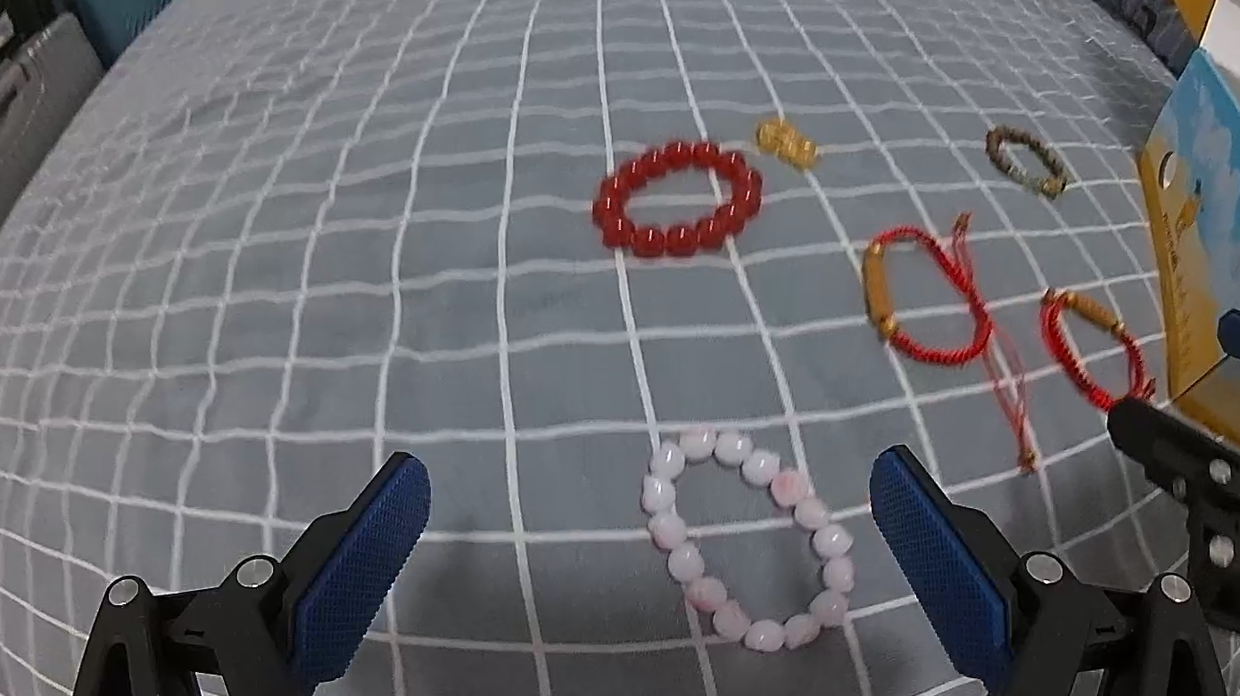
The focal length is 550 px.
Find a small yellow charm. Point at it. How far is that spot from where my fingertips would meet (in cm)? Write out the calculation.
Where the fingertips would meet: pixel (647, 452), depth ≈ 13.1 cm
Small yellow charm: pixel (778, 135), depth ≈ 27.0 cm
Forward = object depth - fingertip depth = 27.0 - 13.1 = 13.9 cm
Right of the fingertips ≈ 6.8 cm
Down from the fingertips ≈ -12.5 cm
Straight-line distance = √(forward² + right² + down²) = √(13.9² + 6.8² + (-12.5)²) = 19.9 cm
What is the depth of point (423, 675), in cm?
13.2
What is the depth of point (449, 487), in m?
0.168
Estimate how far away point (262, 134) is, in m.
0.293
